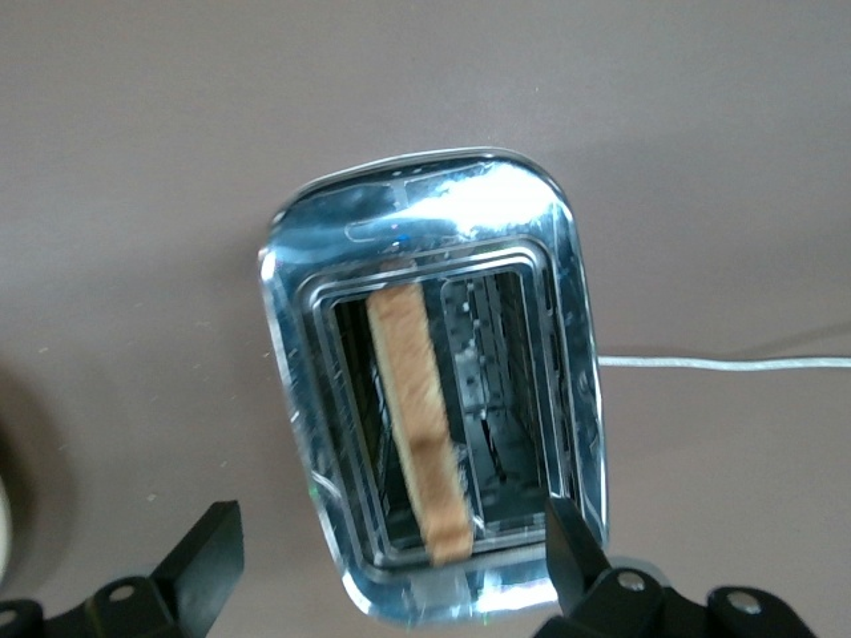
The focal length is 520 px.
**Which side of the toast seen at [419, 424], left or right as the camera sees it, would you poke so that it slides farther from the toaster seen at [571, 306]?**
right

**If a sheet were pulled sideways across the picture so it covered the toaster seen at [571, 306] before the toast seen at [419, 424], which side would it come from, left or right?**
right

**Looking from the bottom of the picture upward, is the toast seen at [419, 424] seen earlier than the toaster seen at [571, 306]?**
yes

